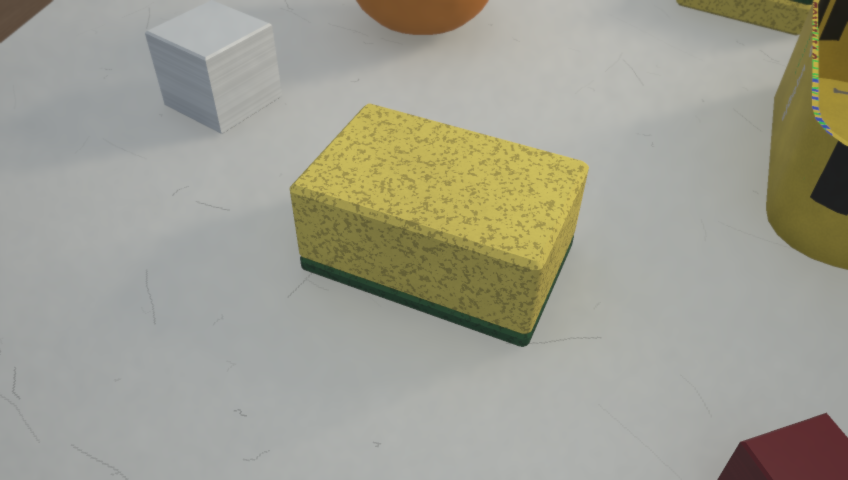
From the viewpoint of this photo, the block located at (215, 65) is 30.6cm away.
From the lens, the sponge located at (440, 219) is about 22.9cm away.
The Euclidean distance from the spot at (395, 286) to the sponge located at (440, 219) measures 3.4cm.
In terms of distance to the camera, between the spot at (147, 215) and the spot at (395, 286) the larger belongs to the spot at (147, 215).
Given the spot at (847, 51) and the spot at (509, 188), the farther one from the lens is the spot at (847, 51).
